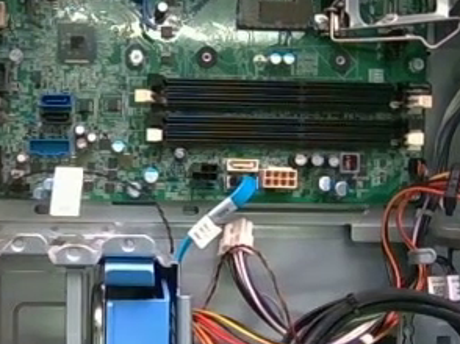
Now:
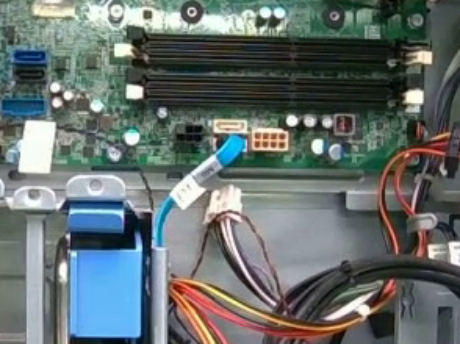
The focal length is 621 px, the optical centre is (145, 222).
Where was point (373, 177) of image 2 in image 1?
[376, 210]
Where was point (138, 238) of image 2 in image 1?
[165, 288]
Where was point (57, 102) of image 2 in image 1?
[81, 143]
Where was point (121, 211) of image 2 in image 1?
[151, 266]
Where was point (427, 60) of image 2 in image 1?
[428, 103]
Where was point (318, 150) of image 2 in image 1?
[325, 187]
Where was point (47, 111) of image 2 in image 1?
[72, 151]
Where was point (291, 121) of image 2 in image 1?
[300, 159]
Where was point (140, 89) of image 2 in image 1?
[159, 132]
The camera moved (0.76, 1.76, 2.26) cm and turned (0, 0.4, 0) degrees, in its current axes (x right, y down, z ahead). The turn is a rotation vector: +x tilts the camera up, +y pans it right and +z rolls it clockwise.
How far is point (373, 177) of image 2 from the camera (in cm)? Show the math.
Match in image 1: (376, 210)
Lens distortion: small
With the camera's turn undone = (376, 210) rotated by (0, -0.4, 0) degrees = (371, 210)
Shift in y = 210 - 177 = 33 px
Pixels from centre = 210 - 222 = -12 px
Depth = (focal length * move down - pixels from centre * move ahead) / shift = (621 * 1.76 - (-12) * 2.26) / 33 = (1092.96 - (-27.12)) / 33 = 1120.08 / 33 = 33.9 cm
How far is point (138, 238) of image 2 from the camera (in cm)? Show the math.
Match in image 1: (165, 288)
Lens distortion: small
With the camera's turn undone = (165, 288) rotated by (0, -0.4, 0) degrees = (161, 288)
Shift in y = 288 - 238 = 50 px
Pixels from centre = 288 - 222 = 66 px
Depth = (focal length * move down - pixels from centre * move ahead) / shift = (621 * 1.76 - 66 * 2.26) / 50 = (1092.96 - 149.16) / 50 = 943.8 / 50 = 18.9 cm
